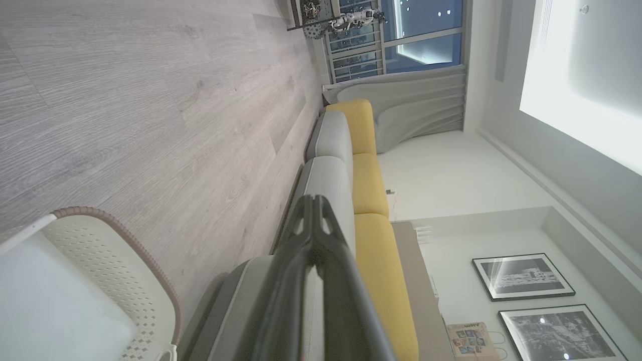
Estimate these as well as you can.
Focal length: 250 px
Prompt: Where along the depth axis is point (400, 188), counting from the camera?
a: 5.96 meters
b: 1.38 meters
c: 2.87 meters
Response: c

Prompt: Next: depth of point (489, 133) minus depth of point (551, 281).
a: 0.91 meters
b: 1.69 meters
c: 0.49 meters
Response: b

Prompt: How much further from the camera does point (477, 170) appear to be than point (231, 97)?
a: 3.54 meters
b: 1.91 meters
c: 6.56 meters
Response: b

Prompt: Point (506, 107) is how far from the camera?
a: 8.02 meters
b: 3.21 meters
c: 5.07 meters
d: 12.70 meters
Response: b

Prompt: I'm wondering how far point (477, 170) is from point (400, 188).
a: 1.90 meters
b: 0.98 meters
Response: b

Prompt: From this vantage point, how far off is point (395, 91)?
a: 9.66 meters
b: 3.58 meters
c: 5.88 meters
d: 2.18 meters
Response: b

